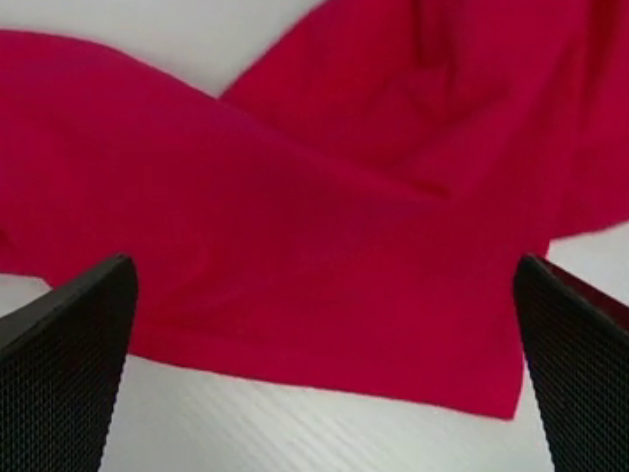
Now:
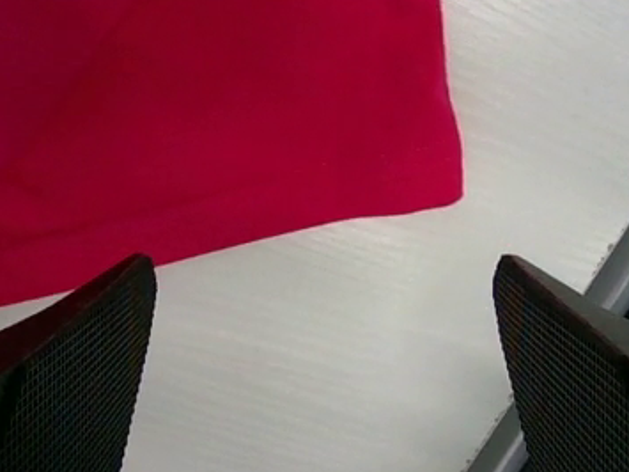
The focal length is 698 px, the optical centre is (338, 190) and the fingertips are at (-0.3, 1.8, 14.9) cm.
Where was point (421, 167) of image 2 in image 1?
[489, 388]
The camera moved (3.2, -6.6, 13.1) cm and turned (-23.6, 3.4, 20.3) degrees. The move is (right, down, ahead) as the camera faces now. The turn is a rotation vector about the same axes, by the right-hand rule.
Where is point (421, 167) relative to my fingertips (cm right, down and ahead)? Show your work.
Match in image 1: (489, 388)
Lens distortion: small
With the camera's turn undone = (489, 388) rotated by (23.6, -3.4, -20.3) degrees = (452, 44)
Disparity in y = 44 - 167 = -123 px
Pixels from centre = 44 - 190 = -146 px
Depth = (focal length · move down - pixels from centre · move ahead) / disparity = (698 · (-6.6) - (-146) · 13.1) / (-123) = (-4606.8 - (-1912.6)) / (-123) = -2694.2 / (-123) = 21.9 cm
Right of the camera = (x - centre x) · depth / focal length = (421 - 338) · 21.9 / 698 = 2.6 cm
Down from the camera = (y - centre y) · depth / focal length = (167 - 190) · 21.9 / 698 = -0.7 cm
From the fingertips = (right, down, depth) - fingertips = (2.6, -0.7, 21.9) - (-0.3, 1.8, 14.9) = (2.9, -2.5, 7.0) cm
Would the fingertips close on that exact spot? no
